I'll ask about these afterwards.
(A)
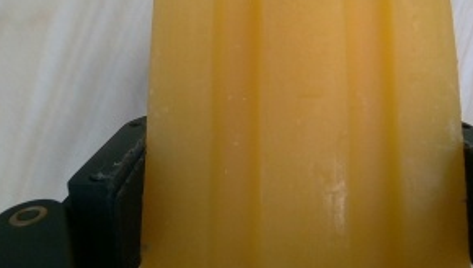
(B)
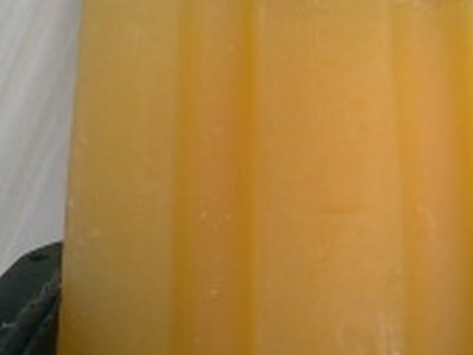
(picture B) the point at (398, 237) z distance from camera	0.075 m.
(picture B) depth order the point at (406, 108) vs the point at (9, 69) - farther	The point at (9, 69).
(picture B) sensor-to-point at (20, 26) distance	0.222 m.
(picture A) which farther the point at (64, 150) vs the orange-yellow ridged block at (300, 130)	The point at (64, 150).
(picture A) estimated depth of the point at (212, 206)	0.075 m.
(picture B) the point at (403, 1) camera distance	0.084 m.
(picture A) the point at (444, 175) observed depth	0.072 m.
